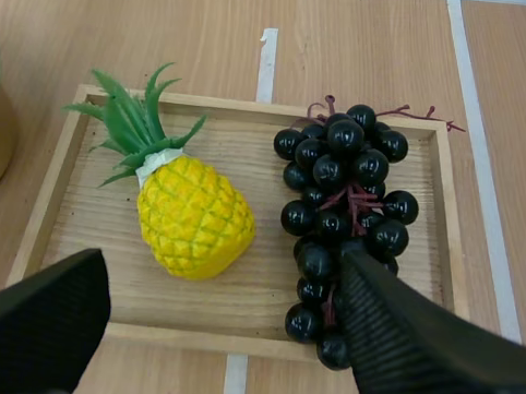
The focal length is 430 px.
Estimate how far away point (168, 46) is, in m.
0.347
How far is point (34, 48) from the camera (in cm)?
34.0
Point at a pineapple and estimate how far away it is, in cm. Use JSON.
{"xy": [198, 221], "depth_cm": 21.3}
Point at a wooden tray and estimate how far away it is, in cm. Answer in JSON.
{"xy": [231, 313], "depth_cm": 24.7}
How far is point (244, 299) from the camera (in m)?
0.251
